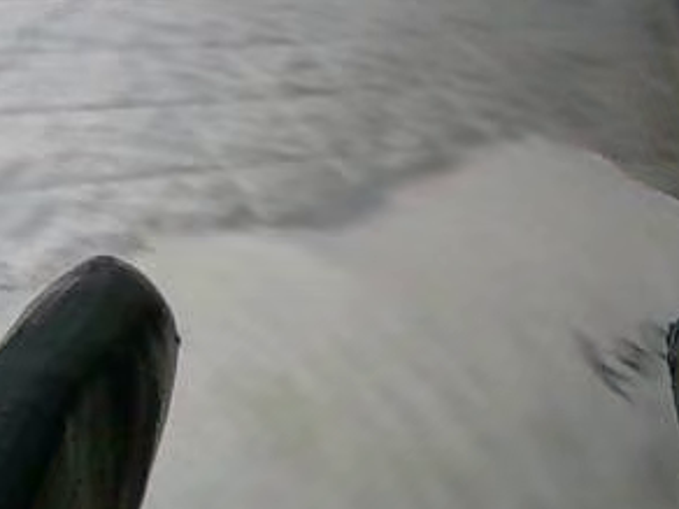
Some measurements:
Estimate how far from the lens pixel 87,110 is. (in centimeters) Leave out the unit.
74
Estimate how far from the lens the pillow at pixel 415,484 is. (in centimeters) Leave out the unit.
32
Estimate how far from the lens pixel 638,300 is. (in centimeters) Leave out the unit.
43
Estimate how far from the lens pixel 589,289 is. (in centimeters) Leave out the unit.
42
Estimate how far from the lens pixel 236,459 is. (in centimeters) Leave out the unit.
32
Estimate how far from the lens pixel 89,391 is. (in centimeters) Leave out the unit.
8
